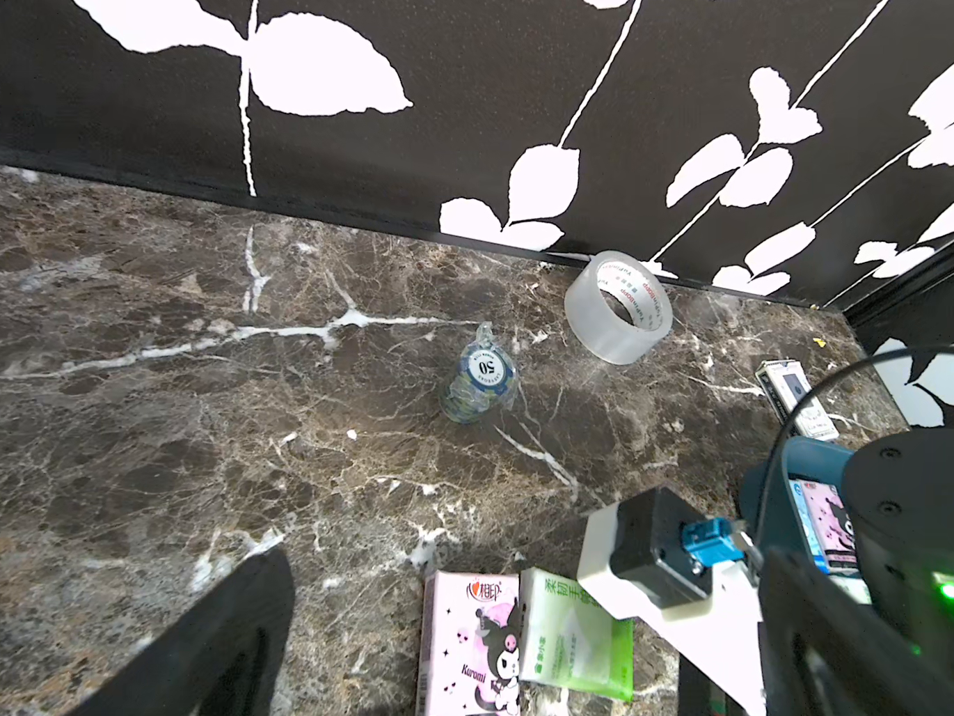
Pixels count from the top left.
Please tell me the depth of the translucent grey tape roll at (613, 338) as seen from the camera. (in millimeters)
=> 436 mm or so.
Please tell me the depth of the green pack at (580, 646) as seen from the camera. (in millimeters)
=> 277 mm or so.
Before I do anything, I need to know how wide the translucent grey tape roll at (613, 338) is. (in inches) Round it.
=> 4 in wide.
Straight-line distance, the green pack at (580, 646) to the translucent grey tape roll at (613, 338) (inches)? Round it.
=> ~9 in
